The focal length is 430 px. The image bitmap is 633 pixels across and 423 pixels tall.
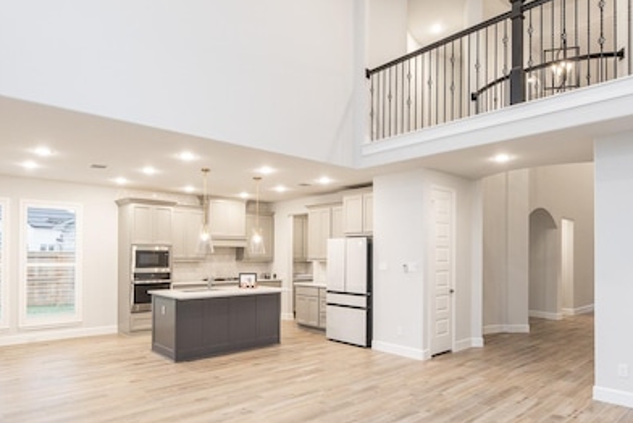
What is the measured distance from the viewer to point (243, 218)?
375 inches

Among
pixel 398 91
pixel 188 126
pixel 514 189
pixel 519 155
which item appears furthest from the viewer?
pixel 514 189

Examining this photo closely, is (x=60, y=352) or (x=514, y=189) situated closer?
(x=60, y=352)

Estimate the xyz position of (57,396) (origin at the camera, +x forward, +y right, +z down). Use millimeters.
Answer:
(4194, -2699, 1927)

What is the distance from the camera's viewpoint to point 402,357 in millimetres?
5963

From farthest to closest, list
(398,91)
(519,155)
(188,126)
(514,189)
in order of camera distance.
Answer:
(514,189), (398,91), (519,155), (188,126)

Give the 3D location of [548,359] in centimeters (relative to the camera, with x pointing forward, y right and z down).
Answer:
(593, 328, 211)

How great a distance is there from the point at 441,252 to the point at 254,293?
2949 mm

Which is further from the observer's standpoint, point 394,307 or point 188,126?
point 394,307

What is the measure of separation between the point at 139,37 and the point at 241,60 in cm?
115

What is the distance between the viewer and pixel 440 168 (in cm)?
626

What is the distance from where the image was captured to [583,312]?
10.9m

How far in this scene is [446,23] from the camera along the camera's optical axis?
8415mm

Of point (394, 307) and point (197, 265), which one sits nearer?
point (394, 307)

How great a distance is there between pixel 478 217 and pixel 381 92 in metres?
2.56

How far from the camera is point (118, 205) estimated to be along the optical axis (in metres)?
8.15

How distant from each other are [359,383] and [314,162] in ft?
9.53

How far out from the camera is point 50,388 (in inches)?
175

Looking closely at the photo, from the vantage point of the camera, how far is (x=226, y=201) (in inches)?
367

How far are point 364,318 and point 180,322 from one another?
9.13ft

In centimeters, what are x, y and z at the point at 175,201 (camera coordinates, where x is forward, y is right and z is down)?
(856, -285, -18)

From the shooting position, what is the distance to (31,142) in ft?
16.3

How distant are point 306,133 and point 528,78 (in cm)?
428
